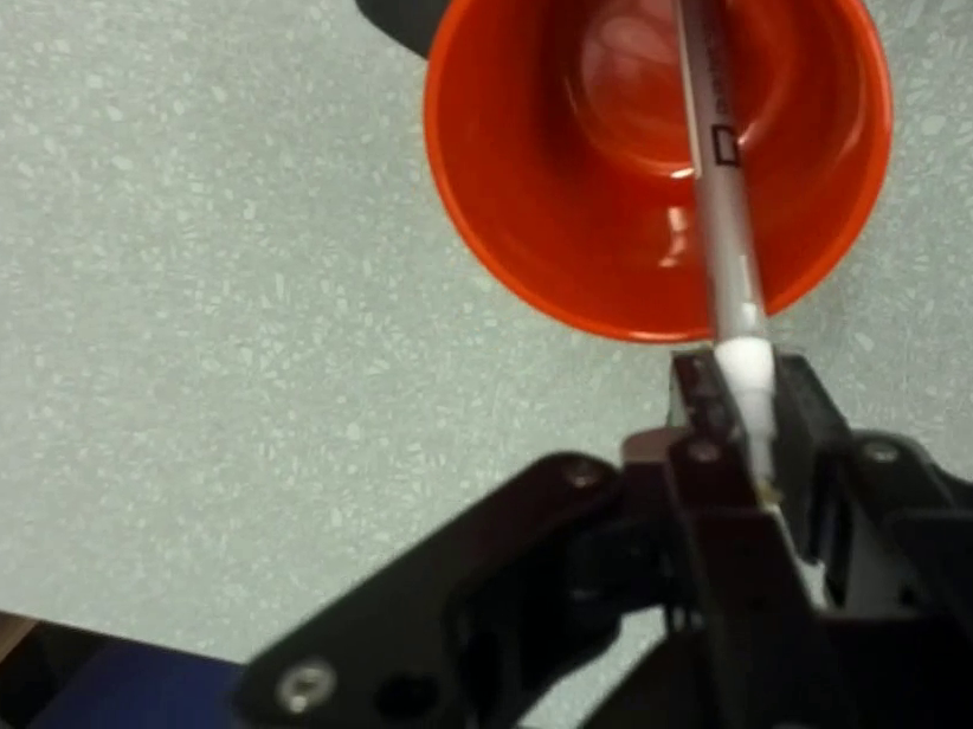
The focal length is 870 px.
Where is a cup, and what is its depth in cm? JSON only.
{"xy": [534, 20], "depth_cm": 19.6}
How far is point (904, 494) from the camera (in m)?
0.117
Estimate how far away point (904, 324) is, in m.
0.262
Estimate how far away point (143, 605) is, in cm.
38.9
